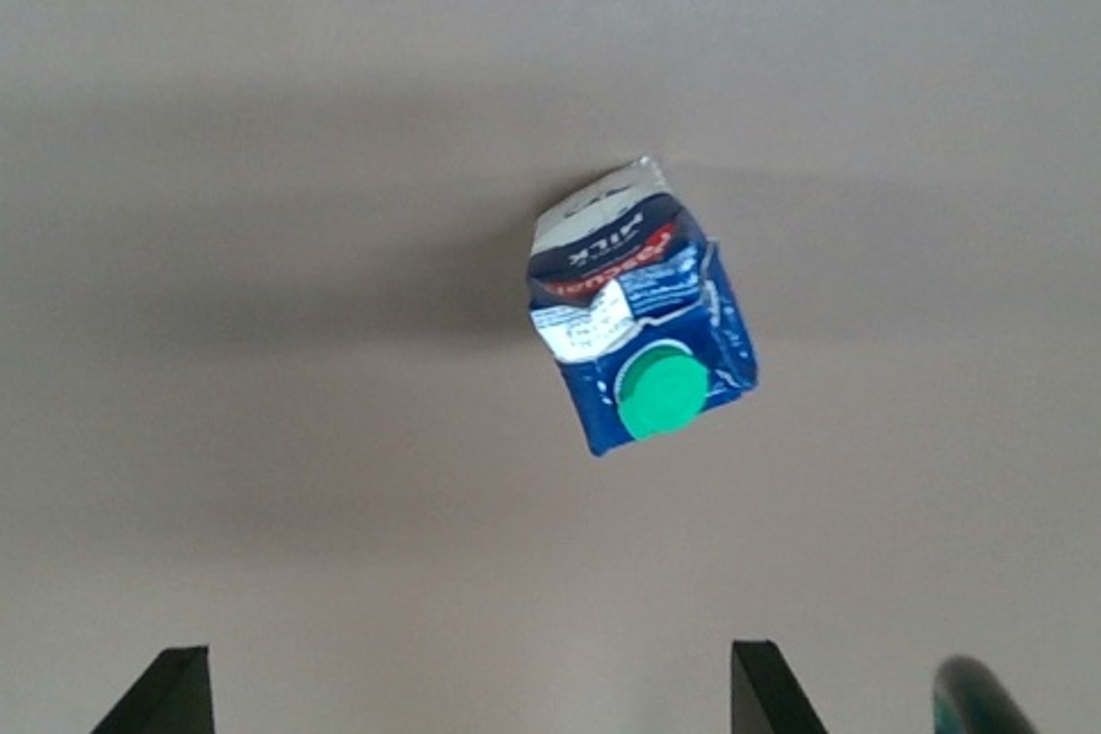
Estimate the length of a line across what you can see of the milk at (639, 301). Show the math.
True size ≈ 7.3 cm
Edges: (544, 346), (720, 264)
Apparent size = √((720 − 544)² + (346 − 264)²) = 194 px
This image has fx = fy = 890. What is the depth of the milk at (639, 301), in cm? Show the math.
Distance from the camera = focal length × true size ÷ apparent size = 890 × 7.3 ÷ 194 = 33.5 cm
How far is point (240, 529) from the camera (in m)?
0.562
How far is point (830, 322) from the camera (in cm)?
51.2
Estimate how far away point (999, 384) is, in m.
0.524
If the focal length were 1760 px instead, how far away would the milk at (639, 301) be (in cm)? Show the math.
Distance from the camera = focal length × true size ÷ apparent size = 1760 × 7.3 ÷ 194 = 66.2 cm
